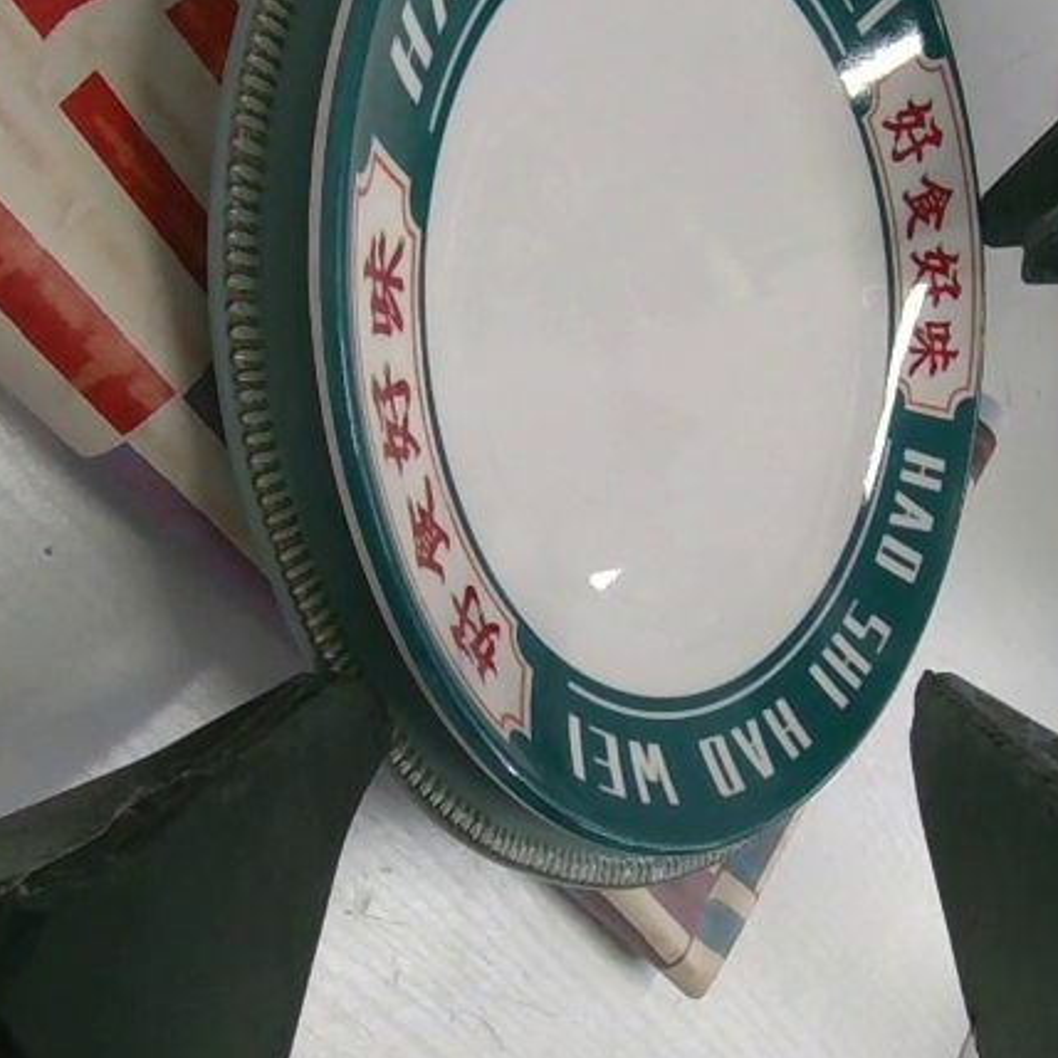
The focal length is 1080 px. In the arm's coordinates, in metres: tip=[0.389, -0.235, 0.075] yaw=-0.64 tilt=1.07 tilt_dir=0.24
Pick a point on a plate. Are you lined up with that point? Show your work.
Plate: pixel (599, 250)
Going straight down, the gripper lands at: (510, 659)
Offset right in the image ≈ 0.038 m
Offset up in the image ≈ 0.067 m
Image right, in the arm's axes = (cos(yaw), sin(yaw)) = (cos(-0.64), sin(-0.64)) = (0.802, -0.597)
Image up, in the arm's axes = (-sin(yaw), cos(yaw)) = (0.597, 0.802)
Move = offset right · image right + offset up · image up = 0.038 · (0.802, -0.597) + 0.067 · (0.597, 0.802) = (0.070, 0.031) m
Goal = tip + move = (0.389, -0.235) + (0.070, 0.031) = (0.459, -0.204) m
Length of the move = √(0.070² + 0.031²) = 0.077 m
Lined up (within 0.02 m)? 0.077 ≥ 0.02, so no
